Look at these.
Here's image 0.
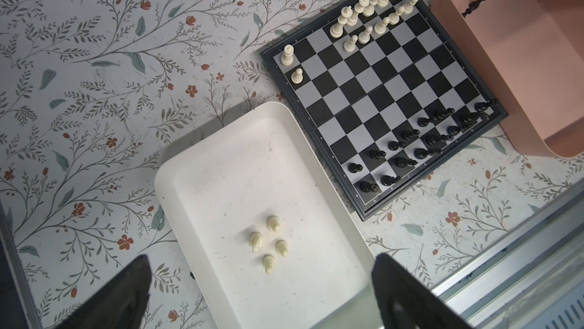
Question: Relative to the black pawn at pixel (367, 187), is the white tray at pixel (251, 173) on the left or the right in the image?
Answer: Left.

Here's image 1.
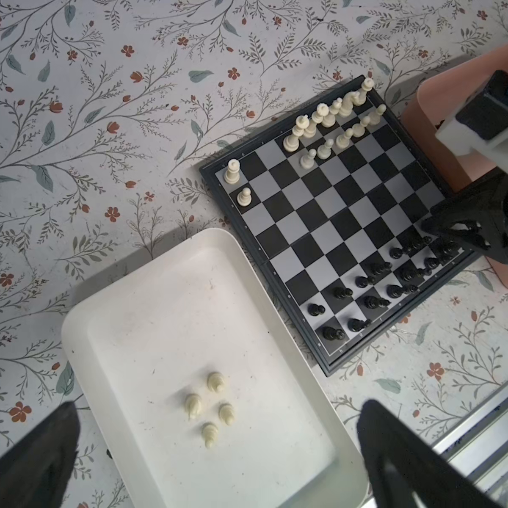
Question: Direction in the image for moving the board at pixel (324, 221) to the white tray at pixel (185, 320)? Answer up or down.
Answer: Down.

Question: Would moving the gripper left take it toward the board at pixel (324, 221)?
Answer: No.

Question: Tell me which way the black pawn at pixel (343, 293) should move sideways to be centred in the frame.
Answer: Left.

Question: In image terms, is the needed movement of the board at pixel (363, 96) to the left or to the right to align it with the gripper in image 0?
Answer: Left.

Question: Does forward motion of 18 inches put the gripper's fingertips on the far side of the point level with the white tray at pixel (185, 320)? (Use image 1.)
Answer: Yes.

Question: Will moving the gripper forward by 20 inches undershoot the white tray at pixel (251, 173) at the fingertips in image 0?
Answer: No.

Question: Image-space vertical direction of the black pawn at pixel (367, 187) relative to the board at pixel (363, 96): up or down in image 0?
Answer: Down.

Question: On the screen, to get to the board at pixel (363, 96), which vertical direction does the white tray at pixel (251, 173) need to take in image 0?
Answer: Up.

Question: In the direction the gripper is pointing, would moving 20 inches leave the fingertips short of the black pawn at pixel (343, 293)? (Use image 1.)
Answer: No.

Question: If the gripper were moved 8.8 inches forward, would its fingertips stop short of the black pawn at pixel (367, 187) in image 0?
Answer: No.

